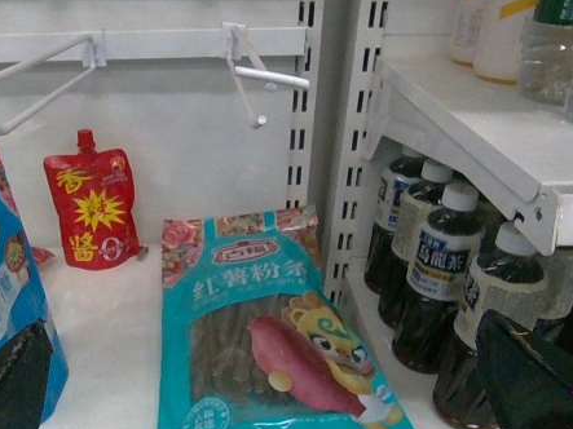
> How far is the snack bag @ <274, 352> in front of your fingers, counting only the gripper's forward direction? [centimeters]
Estimated 25.6 cm.
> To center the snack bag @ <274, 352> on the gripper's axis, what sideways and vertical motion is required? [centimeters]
Move 4.8 cm right and 25.1 cm down.
